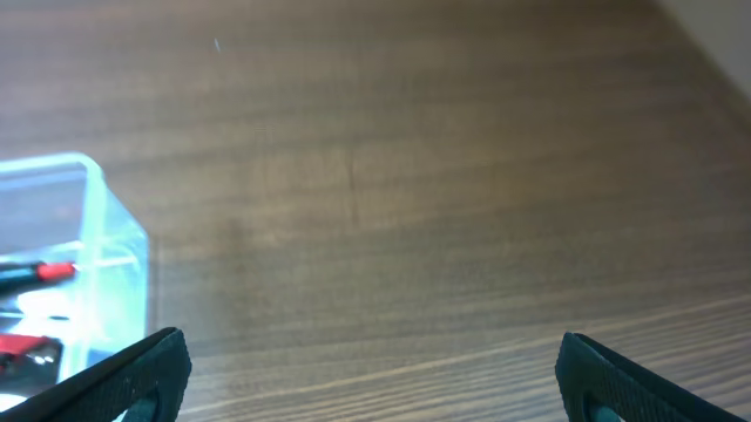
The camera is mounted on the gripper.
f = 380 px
To center on the container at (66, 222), the arm must translate left.
Only counting the approach direction, the container is forward of the fingertip plane by 22.8 centimetres.
